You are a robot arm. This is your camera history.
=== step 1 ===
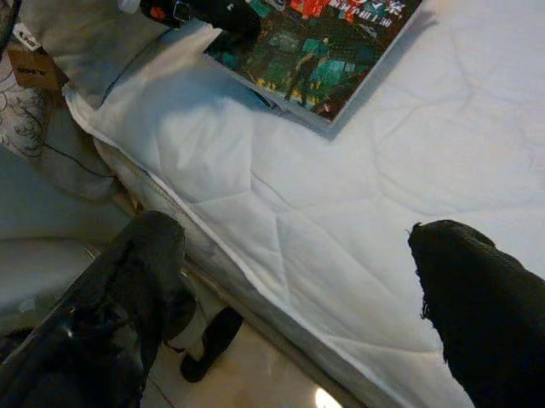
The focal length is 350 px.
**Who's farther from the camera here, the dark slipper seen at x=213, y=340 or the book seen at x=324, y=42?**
dark slipper

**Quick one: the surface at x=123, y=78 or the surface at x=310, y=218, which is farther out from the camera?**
surface at x=123, y=78

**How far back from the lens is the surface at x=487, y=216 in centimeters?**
24.3

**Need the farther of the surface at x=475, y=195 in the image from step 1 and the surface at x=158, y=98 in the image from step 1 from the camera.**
surface at x=158, y=98 in the image from step 1

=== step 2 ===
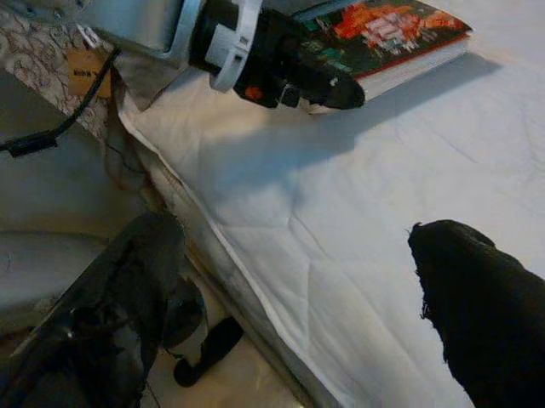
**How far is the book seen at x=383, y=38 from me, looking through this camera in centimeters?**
37.0

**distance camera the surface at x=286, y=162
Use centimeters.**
32.8

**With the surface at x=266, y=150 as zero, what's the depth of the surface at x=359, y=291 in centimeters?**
-7.9

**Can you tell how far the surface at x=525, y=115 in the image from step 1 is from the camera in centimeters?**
27.7

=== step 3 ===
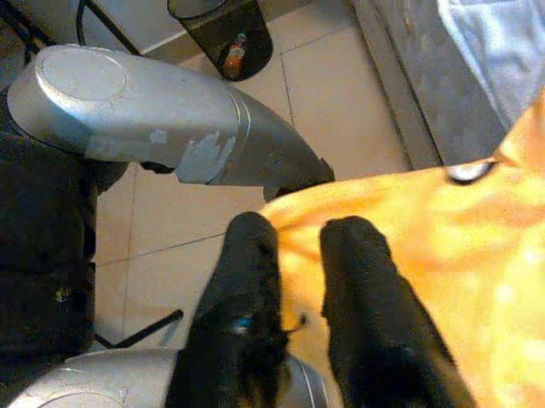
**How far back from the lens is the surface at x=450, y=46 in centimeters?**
32.4

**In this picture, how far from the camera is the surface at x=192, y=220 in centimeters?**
92.7

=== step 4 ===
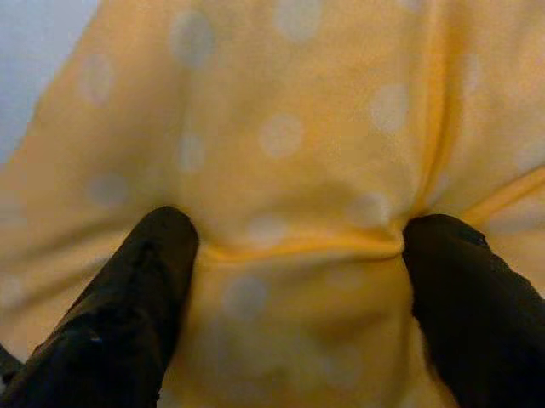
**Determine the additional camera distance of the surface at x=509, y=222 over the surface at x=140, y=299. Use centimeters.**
2.3

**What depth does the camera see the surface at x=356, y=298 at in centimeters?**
8.7

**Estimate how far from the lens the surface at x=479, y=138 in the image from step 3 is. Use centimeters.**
31.8

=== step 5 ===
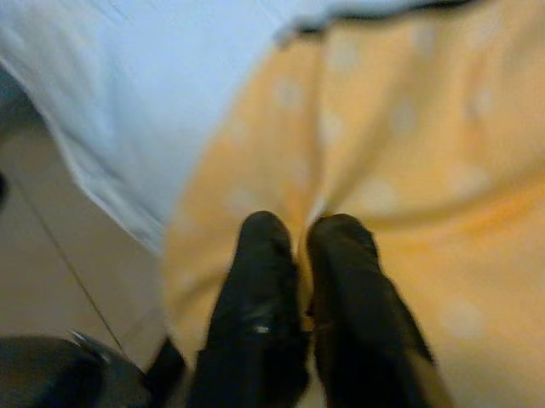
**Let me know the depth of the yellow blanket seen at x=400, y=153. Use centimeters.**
10.0

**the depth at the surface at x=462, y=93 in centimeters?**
10.0

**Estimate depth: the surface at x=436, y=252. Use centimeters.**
9.8

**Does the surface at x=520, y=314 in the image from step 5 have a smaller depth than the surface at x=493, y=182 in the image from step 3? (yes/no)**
yes

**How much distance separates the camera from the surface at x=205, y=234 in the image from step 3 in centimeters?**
89.6

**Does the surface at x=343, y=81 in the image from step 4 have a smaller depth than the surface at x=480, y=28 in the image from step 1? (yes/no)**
yes

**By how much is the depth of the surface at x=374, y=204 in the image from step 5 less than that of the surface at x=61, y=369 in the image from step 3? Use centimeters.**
8.1

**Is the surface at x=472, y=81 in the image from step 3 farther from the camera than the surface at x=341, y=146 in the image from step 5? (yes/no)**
yes

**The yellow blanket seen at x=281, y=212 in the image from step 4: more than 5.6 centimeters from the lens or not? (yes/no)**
yes

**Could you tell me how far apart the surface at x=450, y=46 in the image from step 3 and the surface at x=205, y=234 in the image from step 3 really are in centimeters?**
70.5

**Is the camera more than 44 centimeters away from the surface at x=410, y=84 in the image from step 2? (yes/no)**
no

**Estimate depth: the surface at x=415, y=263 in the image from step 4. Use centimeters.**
8.7

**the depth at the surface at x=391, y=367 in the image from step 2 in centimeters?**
24.0

